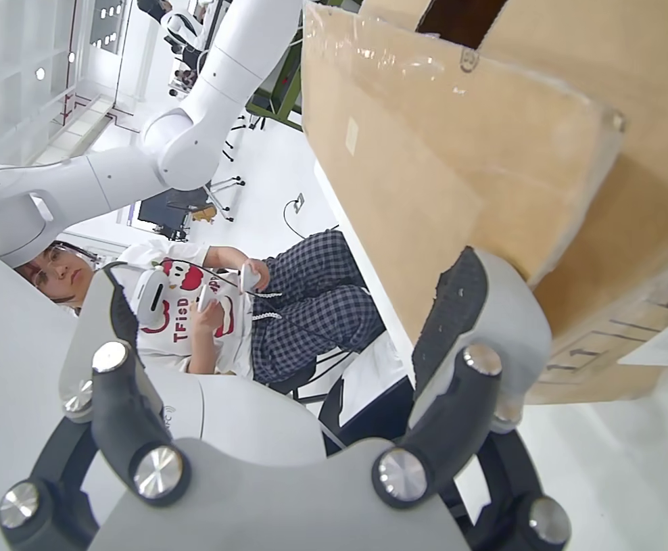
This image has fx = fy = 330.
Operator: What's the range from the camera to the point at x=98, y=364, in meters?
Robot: 0.068
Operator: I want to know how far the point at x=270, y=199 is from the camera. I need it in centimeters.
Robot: 277.1
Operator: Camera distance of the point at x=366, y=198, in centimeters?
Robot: 17.9
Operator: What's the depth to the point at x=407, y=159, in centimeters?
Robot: 13.5
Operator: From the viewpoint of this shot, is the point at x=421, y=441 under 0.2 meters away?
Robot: Yes.
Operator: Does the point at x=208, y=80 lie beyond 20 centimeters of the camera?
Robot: Yes.
